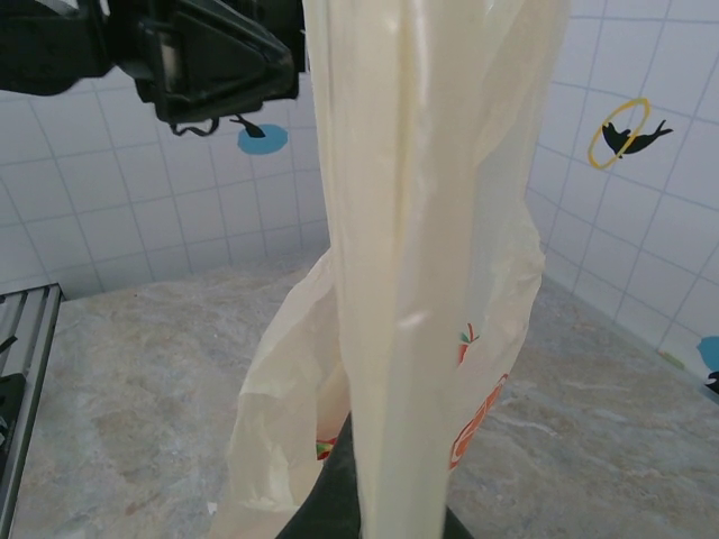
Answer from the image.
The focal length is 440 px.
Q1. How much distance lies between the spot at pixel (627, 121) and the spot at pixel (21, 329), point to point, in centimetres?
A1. 86.5 centimetres.

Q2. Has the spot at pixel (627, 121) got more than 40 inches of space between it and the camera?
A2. No.

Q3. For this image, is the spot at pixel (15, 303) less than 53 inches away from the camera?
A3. Yes.

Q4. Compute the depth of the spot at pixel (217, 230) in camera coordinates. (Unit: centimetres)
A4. 77.3 centimetres.

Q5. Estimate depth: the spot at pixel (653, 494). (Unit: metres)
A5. 0.403 metres.

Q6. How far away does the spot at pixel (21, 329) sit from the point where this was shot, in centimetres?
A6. 60.8 centimetres.

